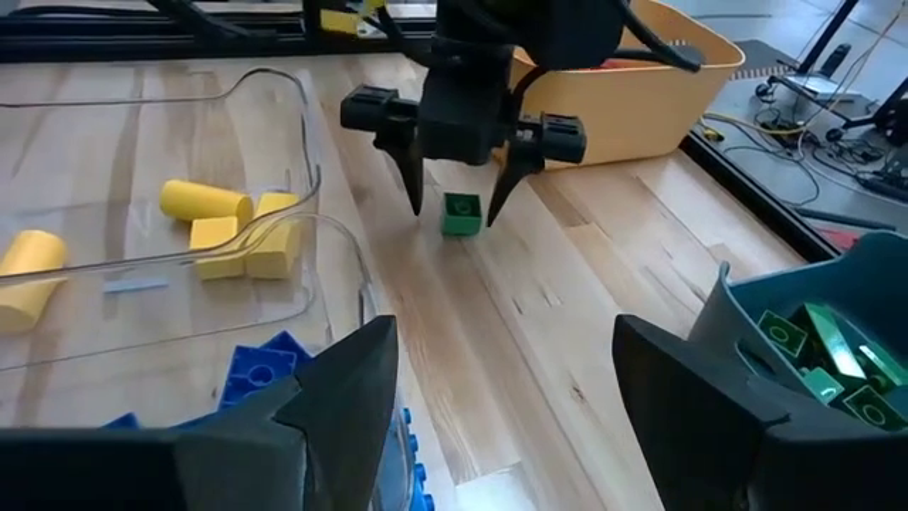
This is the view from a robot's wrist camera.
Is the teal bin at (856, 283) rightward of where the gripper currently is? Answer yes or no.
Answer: yes
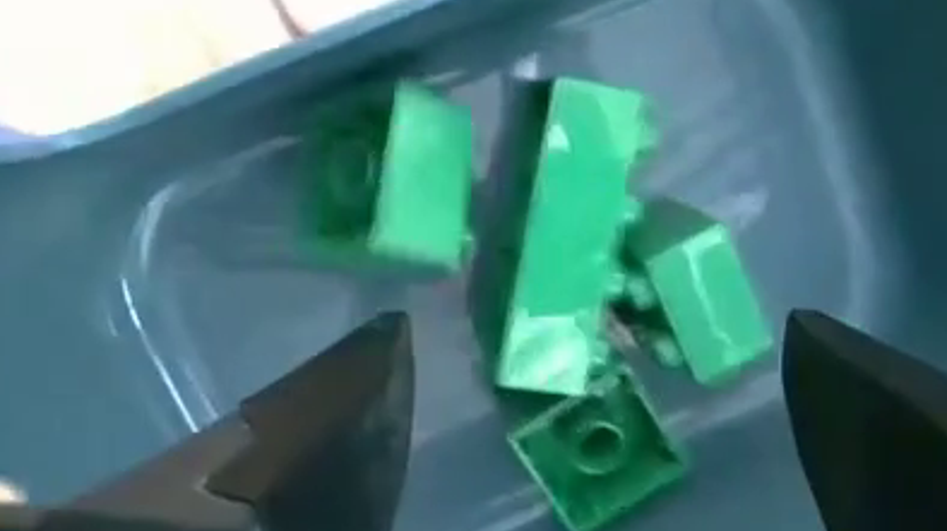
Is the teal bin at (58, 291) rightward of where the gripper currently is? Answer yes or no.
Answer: no
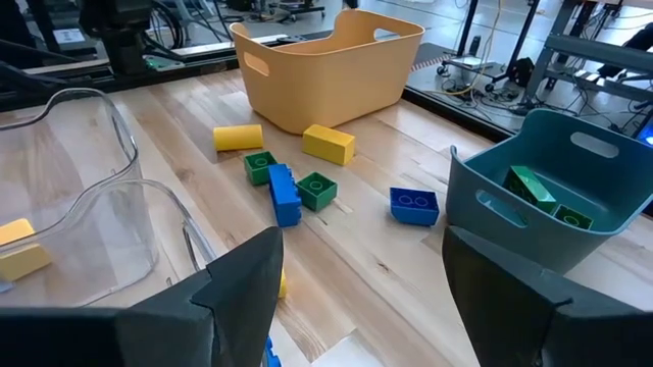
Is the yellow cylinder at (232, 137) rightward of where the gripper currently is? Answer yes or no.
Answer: no
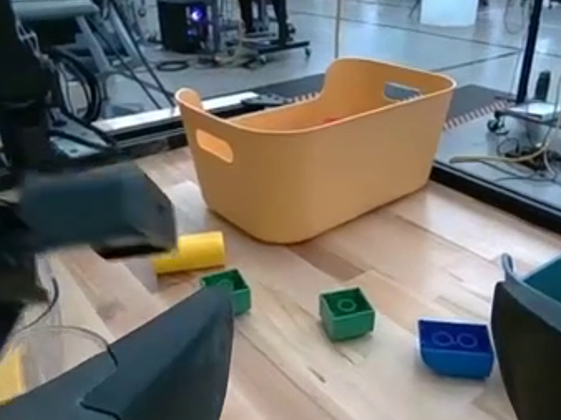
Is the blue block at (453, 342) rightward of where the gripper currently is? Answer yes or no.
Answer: yes
